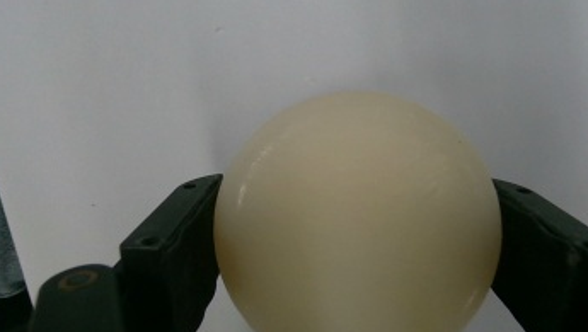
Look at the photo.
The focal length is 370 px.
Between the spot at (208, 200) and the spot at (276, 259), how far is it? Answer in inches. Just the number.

0.8

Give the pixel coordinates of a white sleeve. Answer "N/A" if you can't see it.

N/A

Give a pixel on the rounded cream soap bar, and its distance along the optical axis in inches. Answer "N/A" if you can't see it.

(358, 228), 2.6 inches

